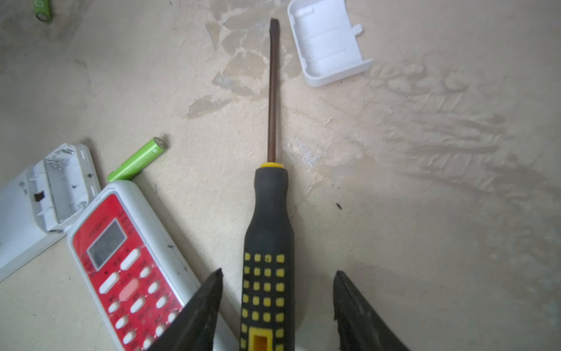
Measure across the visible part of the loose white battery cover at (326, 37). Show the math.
Real size ≈ 4.1 cm
Opposite edges: (296, 46), (362, 28)
Size in pixels = √((362 - 296)² + (46 - 28)²) = 68 px
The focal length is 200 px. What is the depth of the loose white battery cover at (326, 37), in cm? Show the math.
Depth = focal length · real size / size in pixels = 200 · 4.1 / 68 = 12.1 cm
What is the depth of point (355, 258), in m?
0.105
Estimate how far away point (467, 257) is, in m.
0.096
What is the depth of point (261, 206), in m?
0.101
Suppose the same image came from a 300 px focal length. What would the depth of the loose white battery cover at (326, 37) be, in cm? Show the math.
Depth = focal length · real size / size in pixels = 300 · 4.1 / 68 = 18.1 cm
